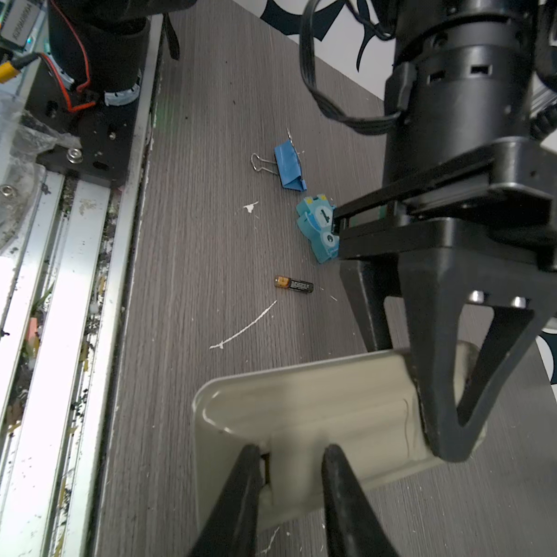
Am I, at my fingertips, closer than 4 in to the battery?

No

